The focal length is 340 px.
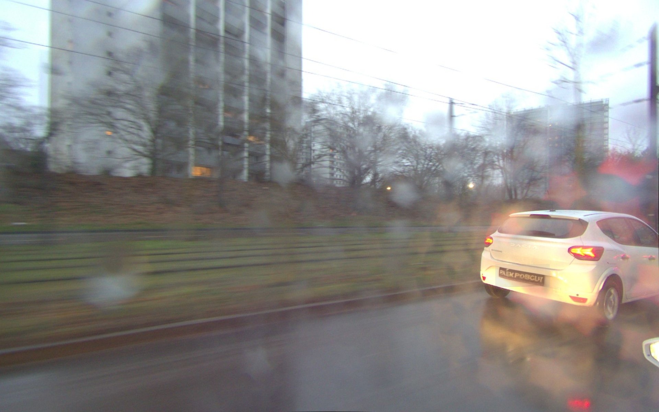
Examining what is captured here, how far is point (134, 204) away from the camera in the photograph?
2225cm

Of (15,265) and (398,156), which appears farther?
(398,156)

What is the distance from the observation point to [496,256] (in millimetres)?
4569

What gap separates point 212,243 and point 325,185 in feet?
72.7

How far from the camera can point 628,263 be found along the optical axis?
15.7ft

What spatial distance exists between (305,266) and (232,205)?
1879cm

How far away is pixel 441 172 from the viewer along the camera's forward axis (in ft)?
151

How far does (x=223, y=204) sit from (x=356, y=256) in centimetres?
1829

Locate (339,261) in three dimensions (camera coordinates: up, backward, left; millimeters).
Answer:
(-1246, -8287, -189)

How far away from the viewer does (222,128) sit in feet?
79.1

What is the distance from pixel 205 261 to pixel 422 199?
32.5m

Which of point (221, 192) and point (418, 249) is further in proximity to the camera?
point (221, 192)

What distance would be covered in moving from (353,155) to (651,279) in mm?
26594

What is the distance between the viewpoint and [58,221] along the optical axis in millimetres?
18636

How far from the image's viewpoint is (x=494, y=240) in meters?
4.62

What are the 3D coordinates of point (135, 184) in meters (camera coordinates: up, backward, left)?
(1.64, -24.26, 14.11)

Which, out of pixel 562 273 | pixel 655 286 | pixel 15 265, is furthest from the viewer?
pixel 15 265

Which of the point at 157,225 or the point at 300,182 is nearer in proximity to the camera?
the point at 157,225

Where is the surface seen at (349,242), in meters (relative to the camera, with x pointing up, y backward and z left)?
(-1.23, -12.67, -0.67)

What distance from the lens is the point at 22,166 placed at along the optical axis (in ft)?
74.0

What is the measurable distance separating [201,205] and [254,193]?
4.93 metres

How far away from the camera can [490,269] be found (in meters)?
4.64

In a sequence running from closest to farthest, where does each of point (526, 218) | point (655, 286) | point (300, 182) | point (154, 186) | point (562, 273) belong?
point (562, 273) → point (526, 218) → point (655, 286) → point (154, 186) → point (300, 182)
